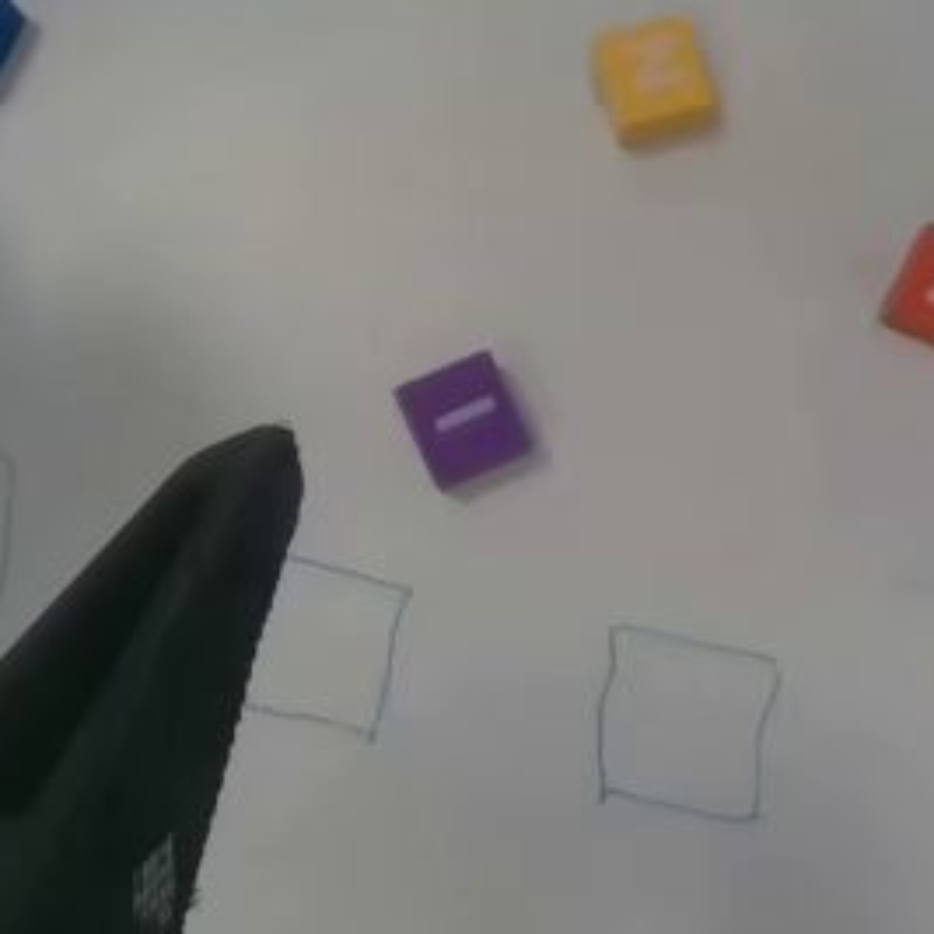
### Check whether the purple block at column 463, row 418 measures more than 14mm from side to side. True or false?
True

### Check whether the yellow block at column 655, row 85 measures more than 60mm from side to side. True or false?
False

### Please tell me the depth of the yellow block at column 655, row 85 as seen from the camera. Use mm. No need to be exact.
336mm

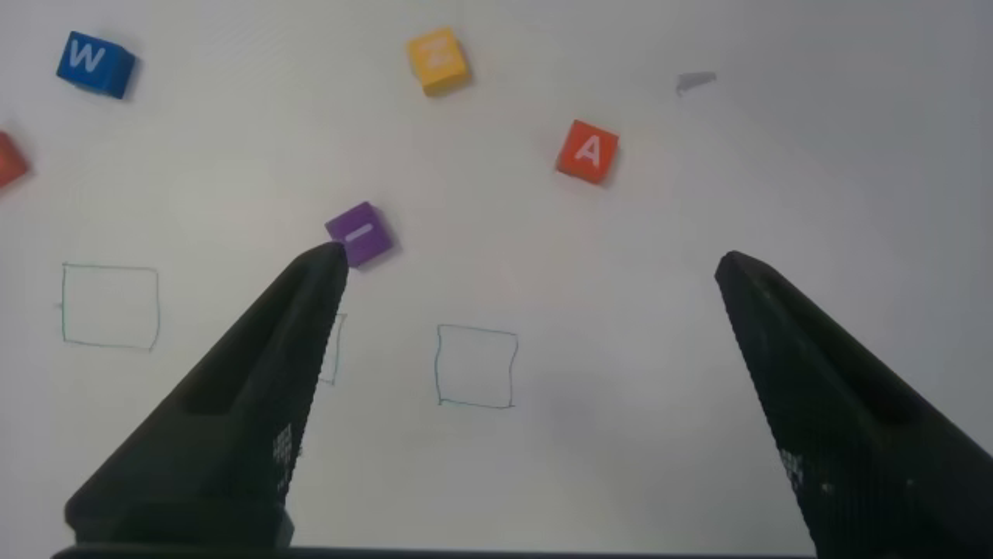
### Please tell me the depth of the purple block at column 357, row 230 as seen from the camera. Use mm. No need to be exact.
301mm

